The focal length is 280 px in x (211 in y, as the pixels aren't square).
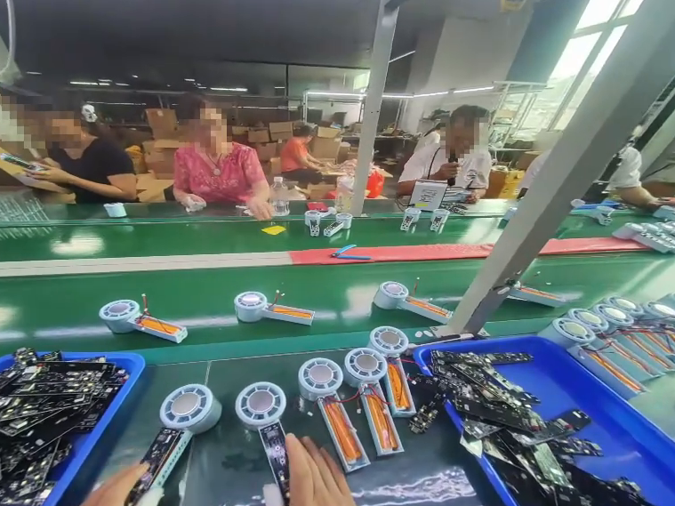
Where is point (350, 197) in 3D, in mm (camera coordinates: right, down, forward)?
(45, -280, 1089)

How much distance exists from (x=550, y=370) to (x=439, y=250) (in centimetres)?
47.5

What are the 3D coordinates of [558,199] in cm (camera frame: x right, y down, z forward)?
(24.5, -8.0, 34.3)

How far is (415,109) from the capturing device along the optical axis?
16.769ft

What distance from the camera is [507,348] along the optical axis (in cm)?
50.0

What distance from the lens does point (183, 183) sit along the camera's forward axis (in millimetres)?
1169

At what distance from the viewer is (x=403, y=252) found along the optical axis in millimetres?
834

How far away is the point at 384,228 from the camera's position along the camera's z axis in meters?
1.096

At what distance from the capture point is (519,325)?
1.866 feet

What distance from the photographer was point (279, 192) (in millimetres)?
3227

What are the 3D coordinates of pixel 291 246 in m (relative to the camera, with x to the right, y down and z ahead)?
(-0.192, -0.036, 1.124)

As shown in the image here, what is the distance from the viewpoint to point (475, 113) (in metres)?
1.272

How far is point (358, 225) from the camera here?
1.044 metres

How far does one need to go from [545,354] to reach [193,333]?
2.020 ft
